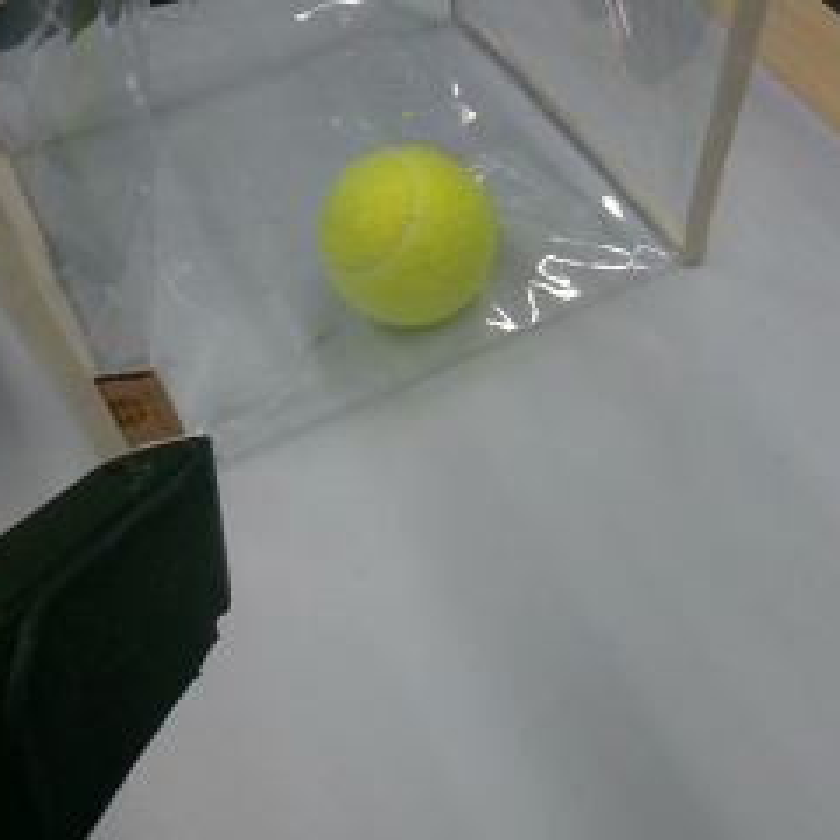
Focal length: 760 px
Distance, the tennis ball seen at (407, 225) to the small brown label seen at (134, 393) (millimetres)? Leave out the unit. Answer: 102
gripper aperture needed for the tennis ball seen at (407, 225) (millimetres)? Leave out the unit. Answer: 62
